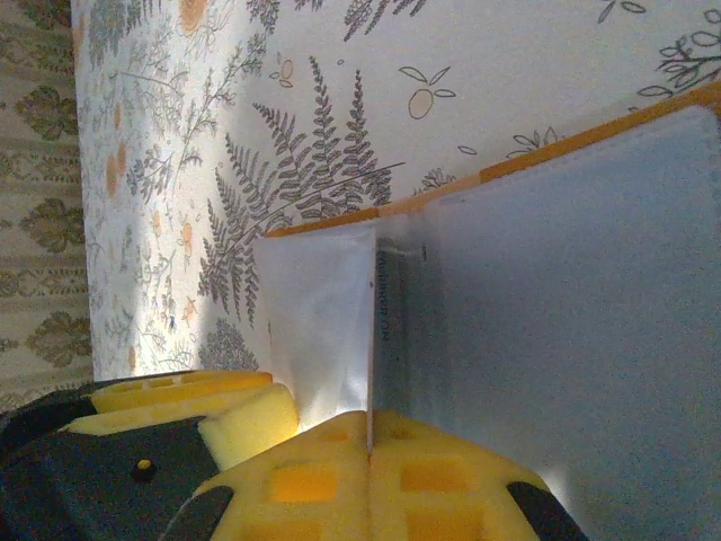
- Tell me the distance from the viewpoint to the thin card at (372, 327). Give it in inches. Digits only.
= 4.9
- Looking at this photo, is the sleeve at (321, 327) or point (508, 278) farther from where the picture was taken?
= sleeve at (321, 327)
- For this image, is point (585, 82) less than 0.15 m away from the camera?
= yep
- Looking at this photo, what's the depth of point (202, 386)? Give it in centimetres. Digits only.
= 15.8
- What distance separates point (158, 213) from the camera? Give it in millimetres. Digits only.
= 293
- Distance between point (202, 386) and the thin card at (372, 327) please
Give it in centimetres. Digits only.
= 7.4
